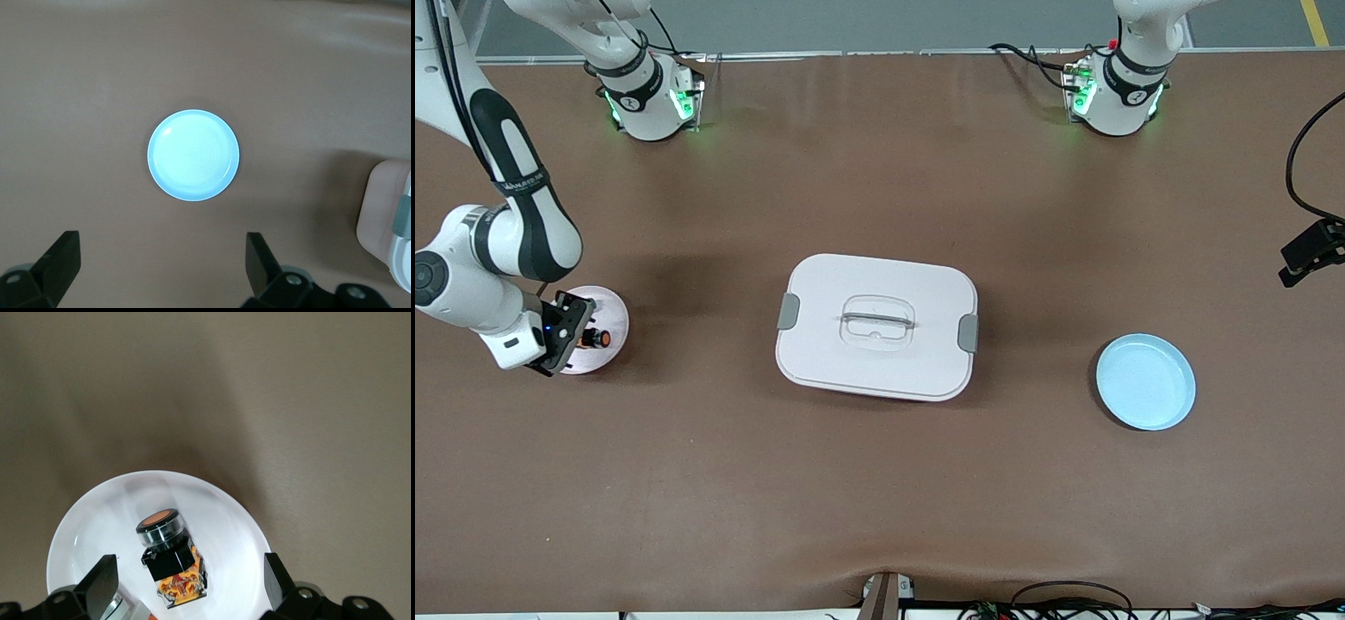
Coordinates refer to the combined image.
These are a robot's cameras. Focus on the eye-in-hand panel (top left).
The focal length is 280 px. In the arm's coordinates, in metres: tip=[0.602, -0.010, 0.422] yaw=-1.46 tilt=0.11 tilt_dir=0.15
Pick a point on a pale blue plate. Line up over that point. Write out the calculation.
Pale blue plate: pixel (193, 155)
Spot straight below the gripper: (177, 176)
Gap right in the image ≈ 0.033 m
Gap up in the image ≈ 0.045 m
Image right, in the arm's axes = (cos(yaw), sin(yaw)) = (cos(-1.46), sin(-1.46)) = (0.111, -0.994)
Image up, in the arm's axes = (-sin(yaw), cos(yaw)) = (0.994, 0.111)
Move = gap right * image right + gap up * image up = 0.033 * (0.111, -0.994) + 0.045 * (0.994, 0.111) = (0.048, -0.028) m
New position = tip + move = (0.602, -0.010) + (0.048, -0.028) = (0.650, -0.038) m
Distance to move = sqrt(0.048^2 + (-0.028)^2) = 0.056 m
Already lined up (within 0.02 m)? 0.056 >= 0.02, so no
